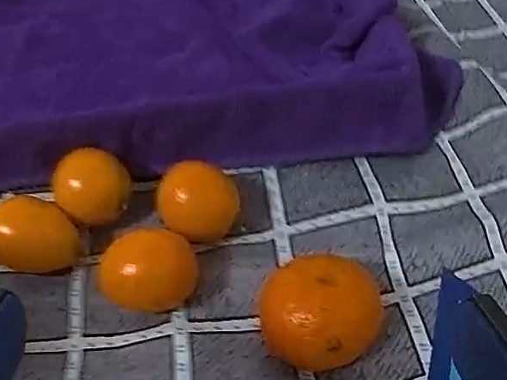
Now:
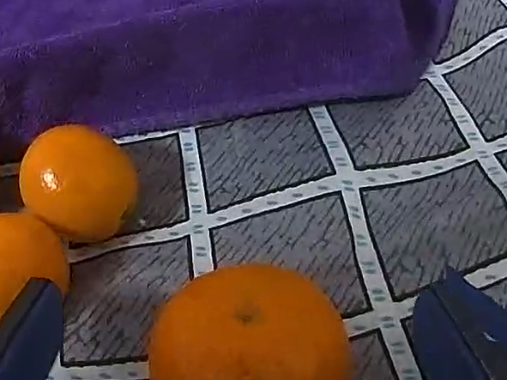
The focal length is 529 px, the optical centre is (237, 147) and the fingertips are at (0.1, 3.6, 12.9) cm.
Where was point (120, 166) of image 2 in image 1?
[229, 191]
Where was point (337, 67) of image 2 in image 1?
[375, 132]
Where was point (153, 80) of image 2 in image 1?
[251, 133]
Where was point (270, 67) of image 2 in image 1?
[330, 129]
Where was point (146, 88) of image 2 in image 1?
[244, 139]
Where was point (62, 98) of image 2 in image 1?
[181, 139]
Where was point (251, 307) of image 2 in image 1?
[328, 275]
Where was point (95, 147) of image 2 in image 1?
[213, 177]
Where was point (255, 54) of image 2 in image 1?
[322, 120]
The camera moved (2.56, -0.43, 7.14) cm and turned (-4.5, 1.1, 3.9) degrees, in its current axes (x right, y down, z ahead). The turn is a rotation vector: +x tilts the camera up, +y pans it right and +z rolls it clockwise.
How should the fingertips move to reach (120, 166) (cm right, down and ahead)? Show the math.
In image 1: (229, 191)
Lens distortion: small
Corrected for the turn = (229, 191) rotated by (4.5, -1.1, -3.9) degrees = (220, 150)
Disparity in x = 220 - 120 = 100 px
Pixels from centre = 220 - 237 = -17 px
Depth = (focal length * move right - pixels from centre * move ahead) / disparity = (529 * 2.56 - (-17) * 7.14) / 100 = (1354.24 - (-121.38)) / 100 = 1475.62 / 100 = 14.8 cm
Right of the camera = (x - centre x) * depth / focal length = (120 - 237) * 14.8 / 529 = -3.3 cm
Down from the camera = (y - centre y) * depth / focal length = (166 - 147) * 14.8 / 529 = 0.5 cm
From the fingertips = (right, down, depth) - fingertips = (-3.3, 0.5, 14.8) - (0.1, 3.6, 12.9) = (-3.4, -3.1, 1.9) cm
Would closing now pinch that exact spot? no
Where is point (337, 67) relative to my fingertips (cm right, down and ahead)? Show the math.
In image 1: (375, 132)
Lens distortion: too large to triangulate
Depth: about 15.6 cm
Right of the camera = (x - centre x) * depth / focal length = (337 - 237) * 15.6 / 529 = 2.9 cm
Down from the camera = (y - centre y) * depth / focal length = (67 - 147) * 15.6 / 529 = -2.4 cm
From the fingertips = (right, down, depth) - fingertips = (2.9, -2.4, 15.6) - (0.1, 3.6, 12.9) = (2.8, -6.0, 2.7) cm
Would closing now pinch that exact spot? no
